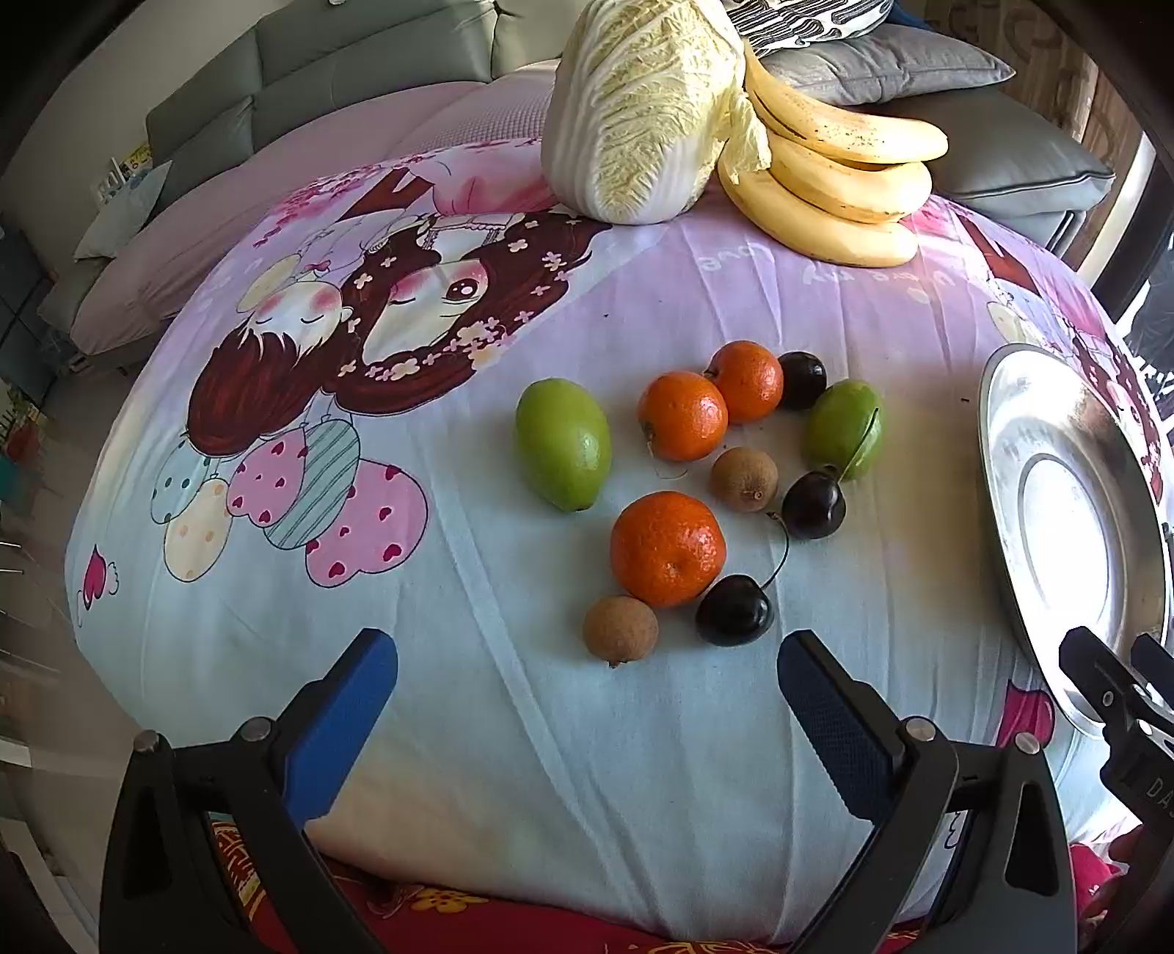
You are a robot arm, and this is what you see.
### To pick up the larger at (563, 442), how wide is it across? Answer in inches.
1.4 in wide.

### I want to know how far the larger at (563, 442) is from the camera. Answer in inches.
Approximately 6.5 in.

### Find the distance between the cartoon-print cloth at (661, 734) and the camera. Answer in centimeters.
It's about 14.4 cm away.

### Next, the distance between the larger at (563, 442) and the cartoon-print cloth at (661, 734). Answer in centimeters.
About 11.2 cm.

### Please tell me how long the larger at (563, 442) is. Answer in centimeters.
5.3 cm or so.

